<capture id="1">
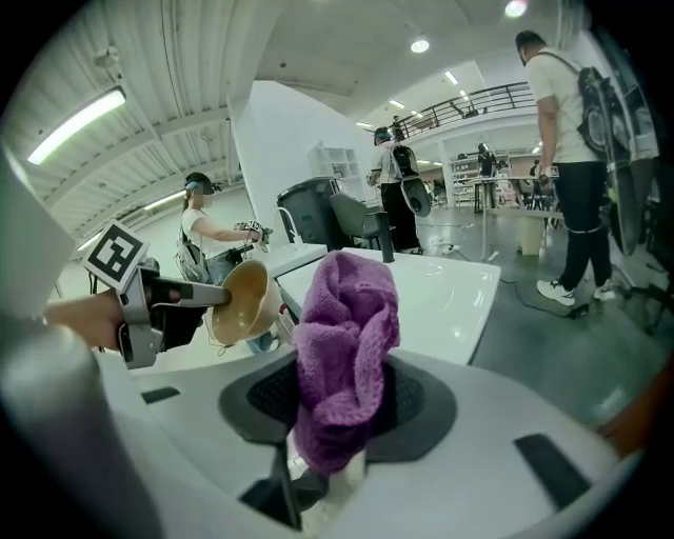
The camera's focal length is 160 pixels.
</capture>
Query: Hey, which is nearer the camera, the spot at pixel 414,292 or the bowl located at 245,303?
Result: the bowl located at 245,303
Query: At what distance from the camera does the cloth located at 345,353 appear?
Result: about 8.8 cm
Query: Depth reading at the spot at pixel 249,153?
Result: about 136.4 cm
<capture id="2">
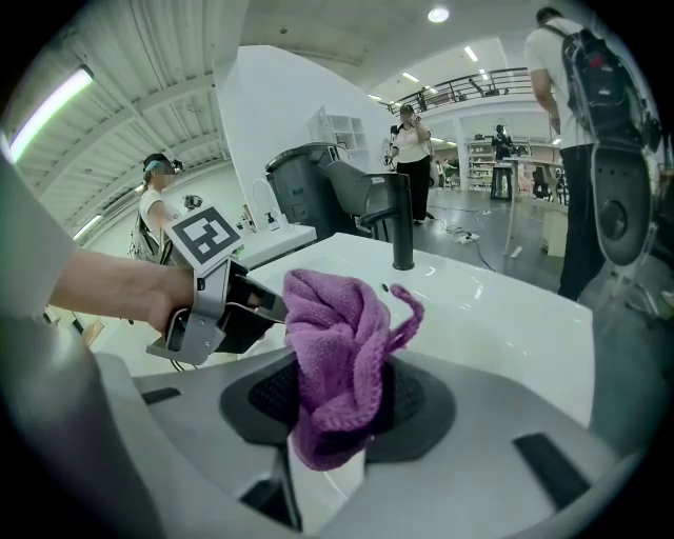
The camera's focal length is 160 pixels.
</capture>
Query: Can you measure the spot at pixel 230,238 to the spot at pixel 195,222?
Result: about 3.9 cm
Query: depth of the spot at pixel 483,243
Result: about 109.7 cm
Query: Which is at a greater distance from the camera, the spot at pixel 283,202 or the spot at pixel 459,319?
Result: the spot at pixel 283,202
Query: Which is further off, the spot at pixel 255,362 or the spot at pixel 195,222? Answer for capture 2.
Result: the spot at pixel 195,222
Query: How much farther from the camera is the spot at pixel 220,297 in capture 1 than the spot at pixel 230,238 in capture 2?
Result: 4.5 cm
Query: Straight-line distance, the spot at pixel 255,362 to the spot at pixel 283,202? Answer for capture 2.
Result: about 138.1 cm
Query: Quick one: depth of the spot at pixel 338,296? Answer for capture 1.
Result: about 10.3 cm
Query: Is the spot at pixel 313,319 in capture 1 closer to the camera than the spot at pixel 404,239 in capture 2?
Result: yes
